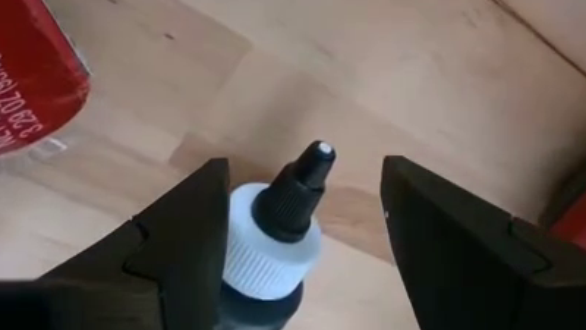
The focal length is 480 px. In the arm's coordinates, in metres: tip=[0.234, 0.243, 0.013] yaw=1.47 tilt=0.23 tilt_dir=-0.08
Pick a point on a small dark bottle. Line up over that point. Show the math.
Small dark bottle: at (273, 250)
Where the gripper would land: (318, 183)
Error right in the picture ≈ -0.011 m
Error up in the picture ≈ -0.014 m
Picture right, in the arm's axes = (cos(yaw), sin(yaw)) = (cos(1.47), sin(1.47)) = (0.101, 0.995)
Picture up, in the arm's axes = (-sin(yaw), cos(yaw)) = (-0.995, 0.101)
Move = error right · picture right + error up · picture up = -0.011 · (0.101, 0.995) + (-0.014) · (-0.995, 0.101) = (0.013, -0.012) m
Target = tip + move = (0.234, 0.243) + (0.013, -0.012) = (0.247, 0.231) m
Length of the move = √(0.013² + (-0.012)²) = 0.018 m
Lined up to begin with (within 0.02 m)? 0.018 < 0.02, so yes
